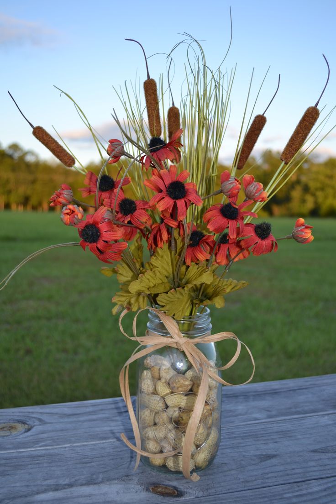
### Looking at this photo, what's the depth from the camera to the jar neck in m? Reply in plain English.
0.760 m.

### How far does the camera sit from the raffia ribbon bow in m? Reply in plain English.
Approximately 0.738 m.

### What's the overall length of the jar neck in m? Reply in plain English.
It's 0.070 m long.

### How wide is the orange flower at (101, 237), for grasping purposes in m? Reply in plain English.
The orange flower at (101, 237): about 0.054 m.

